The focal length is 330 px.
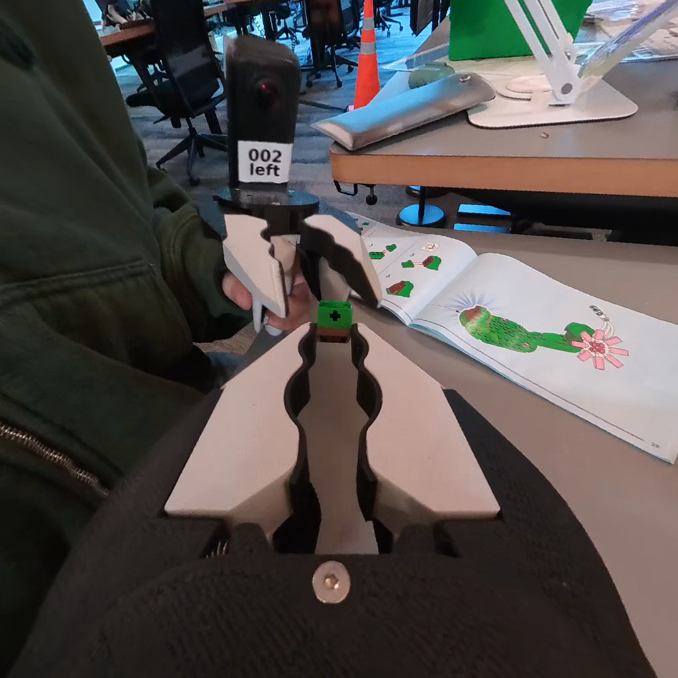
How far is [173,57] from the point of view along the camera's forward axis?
198.0 cm

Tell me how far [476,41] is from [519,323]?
0.559 m

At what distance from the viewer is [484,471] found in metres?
0.070

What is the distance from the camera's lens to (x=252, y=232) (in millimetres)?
188

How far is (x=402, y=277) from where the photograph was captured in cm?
33.2

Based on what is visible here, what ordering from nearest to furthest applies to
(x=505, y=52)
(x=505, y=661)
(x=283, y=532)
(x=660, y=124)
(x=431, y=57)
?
(x=505, y=661), (x=283, y=532), (x=660, y=124), (x=505, y=52), (x=431, y=57)

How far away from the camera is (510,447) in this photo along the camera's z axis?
7.6 centimetres

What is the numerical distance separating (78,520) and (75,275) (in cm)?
13.1

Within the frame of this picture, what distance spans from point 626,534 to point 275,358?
8.72 inches

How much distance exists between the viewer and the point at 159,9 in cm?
178.5

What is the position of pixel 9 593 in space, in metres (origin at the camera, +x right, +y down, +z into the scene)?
(-0.150, 0.116, 0.140)

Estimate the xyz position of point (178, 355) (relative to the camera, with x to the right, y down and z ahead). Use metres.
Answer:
(-0.134, 0.015, 0.269)

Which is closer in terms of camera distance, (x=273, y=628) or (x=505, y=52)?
(x=273, y=628)

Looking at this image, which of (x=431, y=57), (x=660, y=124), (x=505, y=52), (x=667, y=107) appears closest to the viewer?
(x=660, y=124)

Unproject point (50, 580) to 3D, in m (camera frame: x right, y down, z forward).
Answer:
(-0.150, 0.126, 0.161)

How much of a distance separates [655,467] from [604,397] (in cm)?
5.1

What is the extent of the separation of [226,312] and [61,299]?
16.4cm

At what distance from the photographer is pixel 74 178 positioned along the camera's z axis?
0.195 m

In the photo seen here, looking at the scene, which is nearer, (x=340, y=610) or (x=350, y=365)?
(x=340, y=610)

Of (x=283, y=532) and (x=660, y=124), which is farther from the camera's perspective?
(x=660, y=124)

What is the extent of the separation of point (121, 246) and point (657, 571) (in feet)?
1.190

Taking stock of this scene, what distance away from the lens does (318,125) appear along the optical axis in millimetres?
417

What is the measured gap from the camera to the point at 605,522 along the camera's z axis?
18.5 cm
